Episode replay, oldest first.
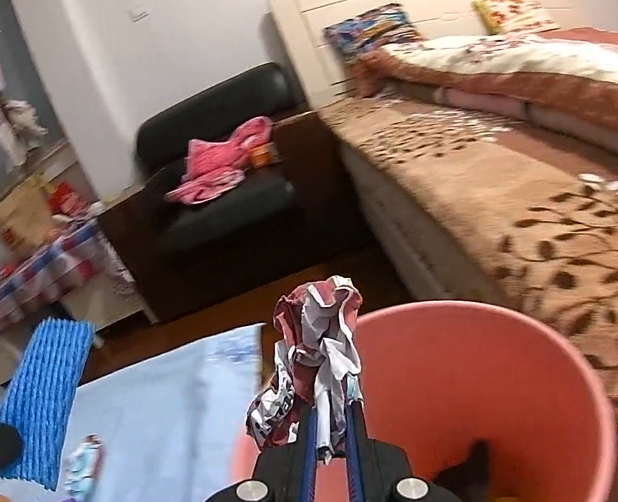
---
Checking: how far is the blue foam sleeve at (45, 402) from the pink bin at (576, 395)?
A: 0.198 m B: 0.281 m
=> B
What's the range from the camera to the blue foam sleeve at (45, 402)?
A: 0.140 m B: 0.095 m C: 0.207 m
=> A
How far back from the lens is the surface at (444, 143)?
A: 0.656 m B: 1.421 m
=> A
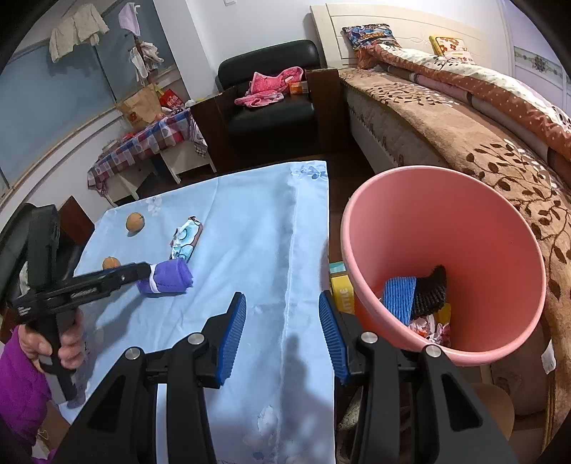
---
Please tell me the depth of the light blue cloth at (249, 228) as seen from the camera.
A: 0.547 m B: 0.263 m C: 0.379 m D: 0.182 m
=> B
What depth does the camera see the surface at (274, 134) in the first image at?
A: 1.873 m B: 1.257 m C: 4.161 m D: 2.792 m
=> B
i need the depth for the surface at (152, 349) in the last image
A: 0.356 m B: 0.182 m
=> B
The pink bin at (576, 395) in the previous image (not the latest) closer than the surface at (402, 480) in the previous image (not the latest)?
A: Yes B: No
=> B
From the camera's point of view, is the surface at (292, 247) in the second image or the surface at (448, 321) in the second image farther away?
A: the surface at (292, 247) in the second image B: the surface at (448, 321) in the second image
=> B
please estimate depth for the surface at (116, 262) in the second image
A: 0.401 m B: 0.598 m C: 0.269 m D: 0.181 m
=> C
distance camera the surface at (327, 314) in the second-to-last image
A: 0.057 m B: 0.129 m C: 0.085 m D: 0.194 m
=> B
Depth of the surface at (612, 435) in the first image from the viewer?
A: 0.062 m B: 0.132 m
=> B
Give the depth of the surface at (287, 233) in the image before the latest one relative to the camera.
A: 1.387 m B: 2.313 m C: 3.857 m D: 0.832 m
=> A
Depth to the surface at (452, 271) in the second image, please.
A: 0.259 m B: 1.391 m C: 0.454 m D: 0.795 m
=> A
